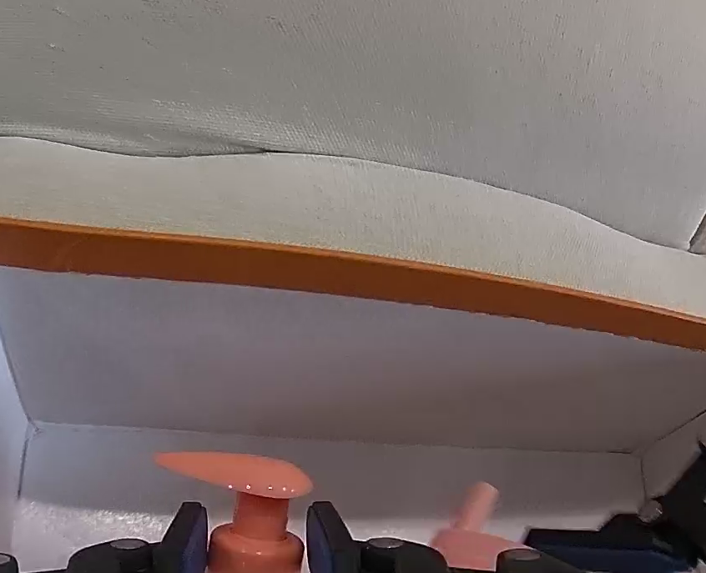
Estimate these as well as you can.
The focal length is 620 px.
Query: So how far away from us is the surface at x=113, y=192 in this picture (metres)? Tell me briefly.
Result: Roughly 0.297m.
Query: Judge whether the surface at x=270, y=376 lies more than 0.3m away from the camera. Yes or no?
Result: No.
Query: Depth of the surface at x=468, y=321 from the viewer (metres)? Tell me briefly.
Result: I'd estimate 0.174m.
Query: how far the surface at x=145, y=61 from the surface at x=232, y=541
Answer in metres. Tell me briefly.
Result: My estimate is 0.282m.
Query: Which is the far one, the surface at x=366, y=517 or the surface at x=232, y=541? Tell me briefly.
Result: It's the surface at x=366, y=517.
